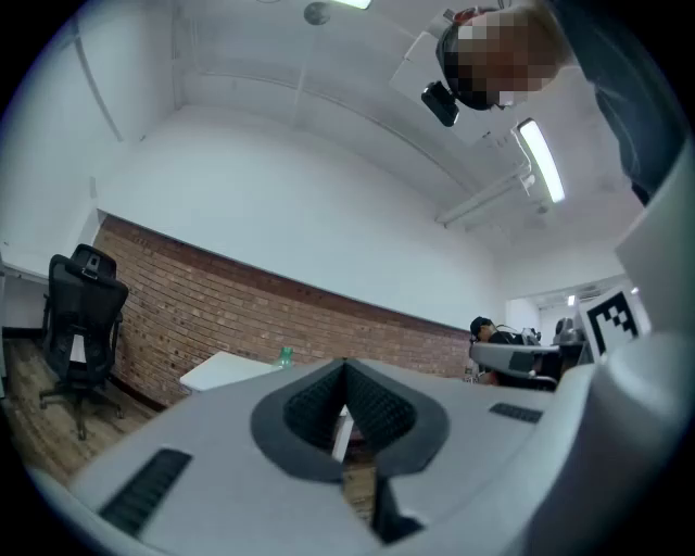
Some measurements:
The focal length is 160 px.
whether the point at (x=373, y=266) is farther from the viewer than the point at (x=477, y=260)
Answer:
No
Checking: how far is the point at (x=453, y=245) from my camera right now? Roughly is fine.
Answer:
2.0 m
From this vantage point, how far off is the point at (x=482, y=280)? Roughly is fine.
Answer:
2.1 m
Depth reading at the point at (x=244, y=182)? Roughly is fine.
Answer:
1.2 m
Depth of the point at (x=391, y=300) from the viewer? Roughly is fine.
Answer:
1.4 m
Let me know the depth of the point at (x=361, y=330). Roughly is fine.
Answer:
1.4 m
